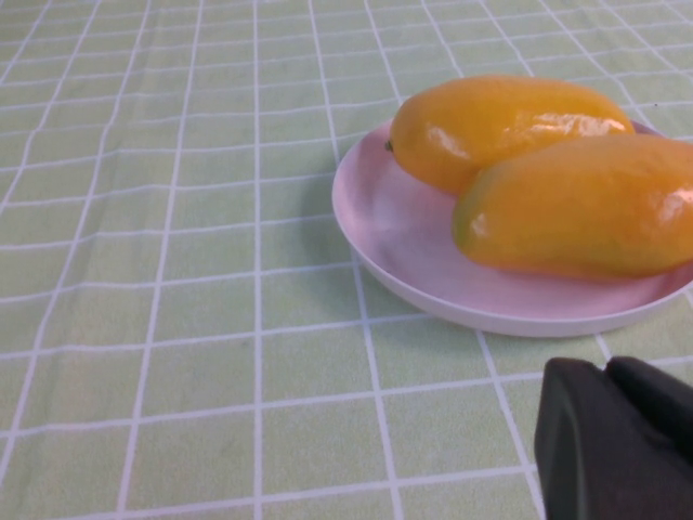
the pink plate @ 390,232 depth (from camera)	0.340 m
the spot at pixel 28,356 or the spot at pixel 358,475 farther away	The spot at pixel 28,356
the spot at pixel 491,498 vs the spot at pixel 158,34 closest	The spot at pixel 491,498
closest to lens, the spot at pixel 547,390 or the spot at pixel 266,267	The spot at pixel 547,390
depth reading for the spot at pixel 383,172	0.370 m
